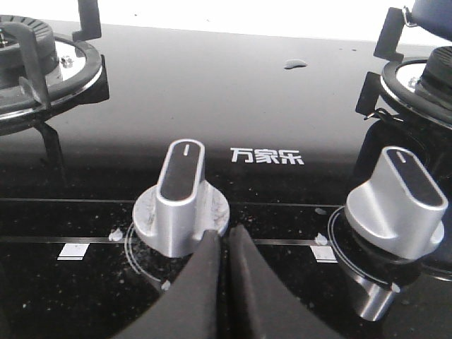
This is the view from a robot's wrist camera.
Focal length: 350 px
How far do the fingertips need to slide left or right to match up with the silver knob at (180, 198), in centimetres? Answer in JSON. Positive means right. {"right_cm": -1.7}
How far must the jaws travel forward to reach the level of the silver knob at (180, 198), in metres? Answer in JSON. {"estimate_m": 0.026}
